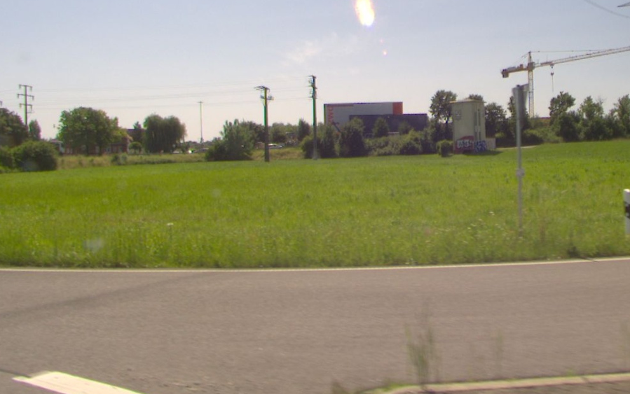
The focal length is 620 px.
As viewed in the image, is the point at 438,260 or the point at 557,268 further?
the point at 438,260

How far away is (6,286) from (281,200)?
55.5 feet

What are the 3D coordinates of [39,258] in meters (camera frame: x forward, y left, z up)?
(10.41, 4.14, -0.88)

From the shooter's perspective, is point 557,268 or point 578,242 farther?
point 578,242

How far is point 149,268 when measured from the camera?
9.67 m

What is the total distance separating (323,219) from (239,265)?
803cm

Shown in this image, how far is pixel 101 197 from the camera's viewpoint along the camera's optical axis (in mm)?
29316

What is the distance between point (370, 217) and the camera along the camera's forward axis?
714 inches

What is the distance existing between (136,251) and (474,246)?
525 cm

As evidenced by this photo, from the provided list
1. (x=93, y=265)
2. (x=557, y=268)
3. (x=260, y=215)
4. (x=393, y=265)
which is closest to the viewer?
(x=557, y=268)

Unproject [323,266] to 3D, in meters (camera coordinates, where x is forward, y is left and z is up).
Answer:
(9.52, -0.16, -0.99)

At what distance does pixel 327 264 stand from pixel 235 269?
1336 mm

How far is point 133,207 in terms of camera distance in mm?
22866

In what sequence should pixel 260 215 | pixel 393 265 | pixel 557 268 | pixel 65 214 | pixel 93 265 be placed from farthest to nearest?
pixel 65 214 > pixel 260 215 > pixel 93 265 > pixel 393 265 > pixel 557 268

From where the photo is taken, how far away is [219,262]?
32.1ft

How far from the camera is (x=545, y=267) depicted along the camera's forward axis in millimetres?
8692

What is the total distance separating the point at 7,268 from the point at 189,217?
922 centimetres

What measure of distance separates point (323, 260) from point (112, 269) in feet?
9.94

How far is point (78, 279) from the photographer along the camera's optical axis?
29.2ft

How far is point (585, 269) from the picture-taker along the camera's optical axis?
8426mm

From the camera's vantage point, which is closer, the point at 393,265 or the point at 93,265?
the point at 393,265

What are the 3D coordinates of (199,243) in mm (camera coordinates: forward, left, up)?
(11827, 2038, -789)

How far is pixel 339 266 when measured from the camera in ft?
31.4
